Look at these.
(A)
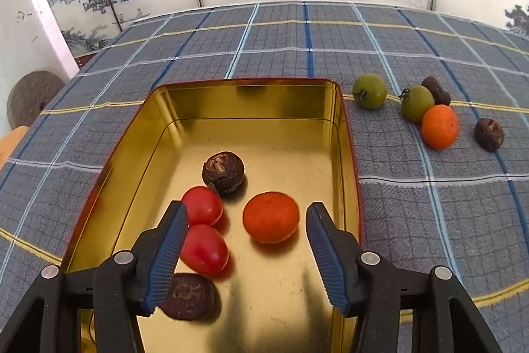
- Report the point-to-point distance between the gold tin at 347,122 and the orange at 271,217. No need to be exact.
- about 83 mm
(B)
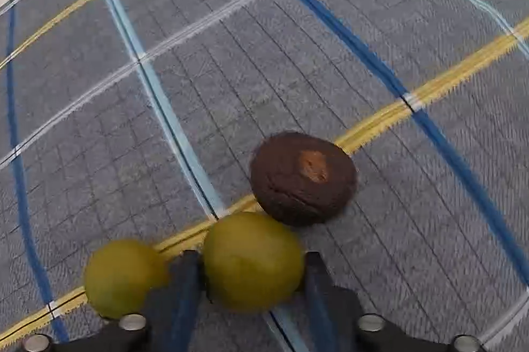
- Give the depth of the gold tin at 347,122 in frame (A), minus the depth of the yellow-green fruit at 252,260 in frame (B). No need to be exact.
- 73 mm
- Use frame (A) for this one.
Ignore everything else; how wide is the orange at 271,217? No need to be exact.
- about 37 mm
